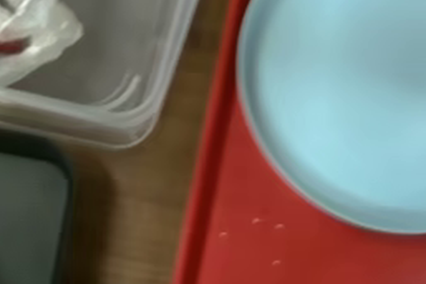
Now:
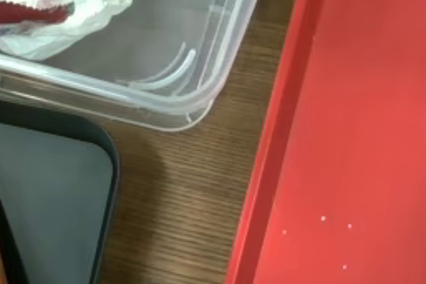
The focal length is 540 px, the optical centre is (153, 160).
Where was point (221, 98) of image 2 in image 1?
[161, 118]
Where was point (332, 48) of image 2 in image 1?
[257, 73]
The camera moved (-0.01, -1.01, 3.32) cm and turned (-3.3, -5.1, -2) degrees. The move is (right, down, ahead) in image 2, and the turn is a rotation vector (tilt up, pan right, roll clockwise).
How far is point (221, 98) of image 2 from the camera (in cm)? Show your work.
Match in image 1: (161, 118)
Lens distortion: small
Corrected for the turn = (161, 118) rotated by (3.3, 5.1, 2) degrees = (212, 87)
Disparity in y = 87 − 98 = -11 px
Pixels from centre = 87 − 160 = -73 px
Depth = (focal length × move down − pixels from centre × move ahead) / disparity = (540 × (-1.01) − (-73) × 3.32) / (-11) = (-545.4 − (-242.36)) / (-11) = -303.04 / (-11) = 27.5 cm
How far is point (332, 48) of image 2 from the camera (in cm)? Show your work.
Match in image 1: (257, 73)
Lens distortion: small
Corrected for the turn = (257, 73) rotated by (3.3, 5.1, 2) degrees = (313, 43)
Disparity in x = 313 − 332 = -19 px
Pixels from centre = 313 − 153 = 160 px
Depth = (focal length × move right − pixels from centre × move ahead) / disparity = (540 × (-0.01) − 160 × 3.32) / (-19) = (-5.4 − 531.2) / (-19) = -536.6 / (-19) = 28.2 cm
